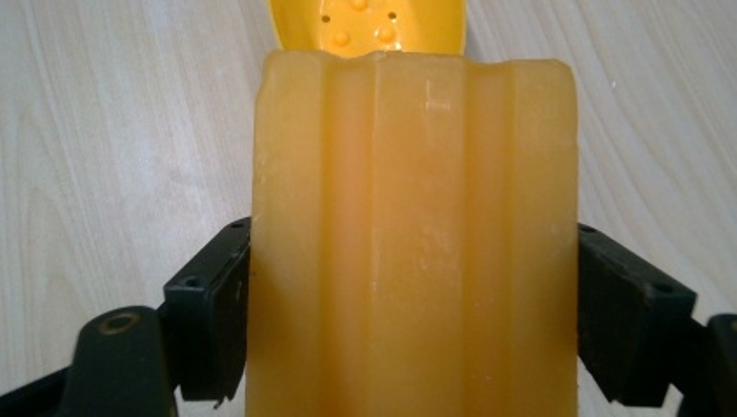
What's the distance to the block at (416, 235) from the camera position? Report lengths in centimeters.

Approx. 7.3 cm.

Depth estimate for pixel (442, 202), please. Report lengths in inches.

Approx. 2.9 in.

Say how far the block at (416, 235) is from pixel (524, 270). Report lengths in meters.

Approx. 0.022 m.

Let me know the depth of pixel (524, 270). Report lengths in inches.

Approx. 2.9 in.

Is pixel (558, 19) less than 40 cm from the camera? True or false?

True.

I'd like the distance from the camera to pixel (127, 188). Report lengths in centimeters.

Approx. 18.6 cm.

